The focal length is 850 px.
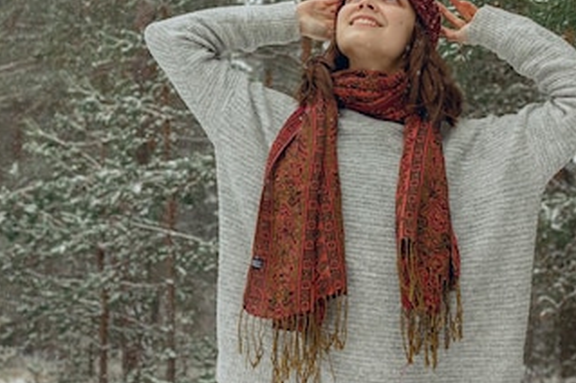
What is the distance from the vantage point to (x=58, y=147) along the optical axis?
26.3 feet

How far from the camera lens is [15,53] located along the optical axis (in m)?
10.0

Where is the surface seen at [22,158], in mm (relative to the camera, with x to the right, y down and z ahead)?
(-4432, -563, 14275)

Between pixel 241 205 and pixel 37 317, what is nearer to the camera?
pixel 241 205

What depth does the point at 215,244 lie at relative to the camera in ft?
24.2

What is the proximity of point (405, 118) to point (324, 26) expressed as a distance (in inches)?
13.4

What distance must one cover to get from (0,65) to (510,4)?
8.41 meters

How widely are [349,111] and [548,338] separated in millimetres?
8429

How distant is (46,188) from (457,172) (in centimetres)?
626

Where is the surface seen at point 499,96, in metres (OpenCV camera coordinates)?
(1.76, -0.79, 7.10)

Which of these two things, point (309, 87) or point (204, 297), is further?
point (204, 297)

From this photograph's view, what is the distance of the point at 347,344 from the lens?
192 cm

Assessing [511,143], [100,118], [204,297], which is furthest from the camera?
[204,297]

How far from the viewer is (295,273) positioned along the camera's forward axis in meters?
1.85

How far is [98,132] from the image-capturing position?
779 centimetres

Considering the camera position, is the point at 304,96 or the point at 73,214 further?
the point at 73,214

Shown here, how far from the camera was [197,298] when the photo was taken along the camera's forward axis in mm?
11124

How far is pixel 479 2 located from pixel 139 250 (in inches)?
216

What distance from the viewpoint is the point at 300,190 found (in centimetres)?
192

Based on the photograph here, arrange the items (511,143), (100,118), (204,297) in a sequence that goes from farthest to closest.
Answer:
(204,297), (100,118), (511,143)

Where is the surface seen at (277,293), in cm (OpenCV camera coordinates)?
(-2, 22, 187)

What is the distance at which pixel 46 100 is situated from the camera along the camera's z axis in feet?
36.2

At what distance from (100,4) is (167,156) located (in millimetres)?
2180
